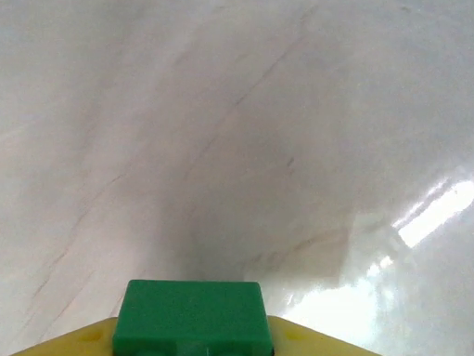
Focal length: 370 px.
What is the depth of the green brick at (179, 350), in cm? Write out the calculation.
Actual span ≈ 3.1 cm
Edges: (113, 350), (272, 350)
Span in pixels = 272 - 113 = 159 px
Depth = focal length * actual span / span in pixels = 370 * 3.1 / 159 = 7.2 cm
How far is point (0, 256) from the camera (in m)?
0.13
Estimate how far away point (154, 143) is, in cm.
10.1
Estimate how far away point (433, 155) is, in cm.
8.5
